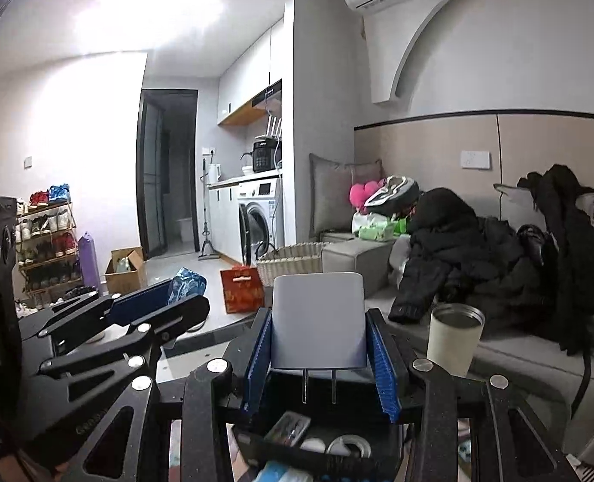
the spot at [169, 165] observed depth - 3.12m
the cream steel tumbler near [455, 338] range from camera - 0.29m
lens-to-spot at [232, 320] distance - 1.52m
